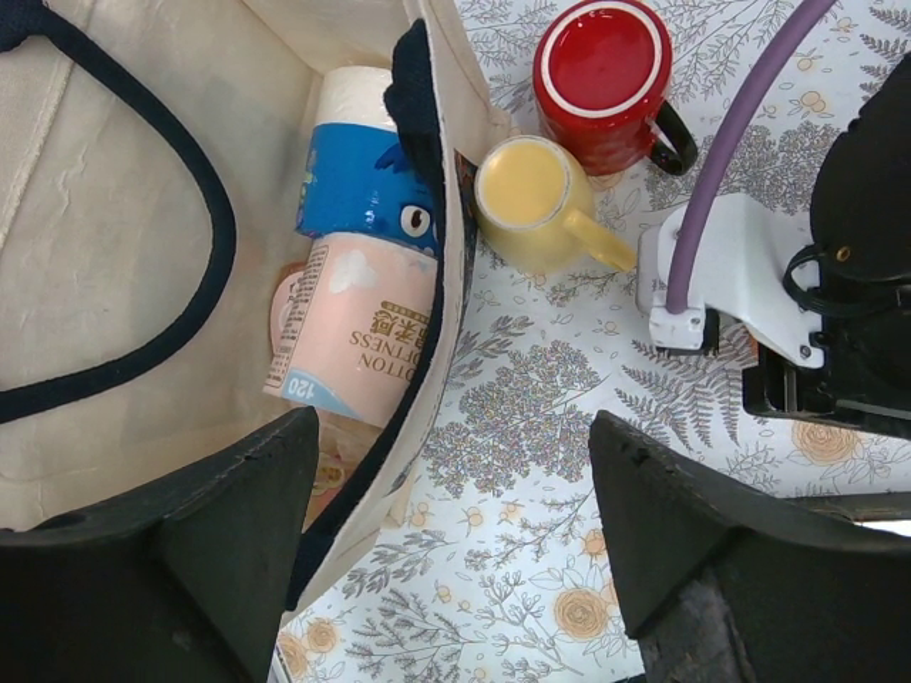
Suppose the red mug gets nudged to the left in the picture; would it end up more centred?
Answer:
Yes
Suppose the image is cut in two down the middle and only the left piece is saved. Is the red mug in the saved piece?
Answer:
No
